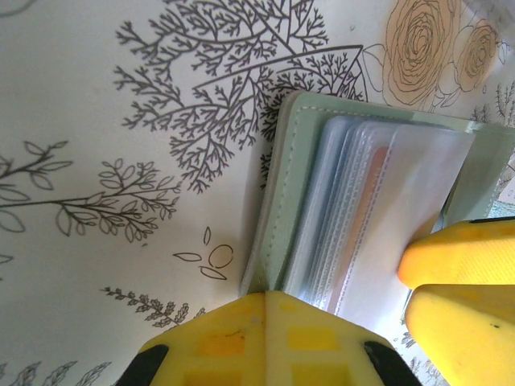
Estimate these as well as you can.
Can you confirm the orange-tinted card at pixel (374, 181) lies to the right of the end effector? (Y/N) Y
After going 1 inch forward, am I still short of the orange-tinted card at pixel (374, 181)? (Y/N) N
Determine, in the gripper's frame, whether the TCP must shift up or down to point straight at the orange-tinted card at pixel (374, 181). up
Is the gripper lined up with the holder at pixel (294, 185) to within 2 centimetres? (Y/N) N
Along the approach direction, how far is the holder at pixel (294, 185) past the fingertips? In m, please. around 0.006 metres
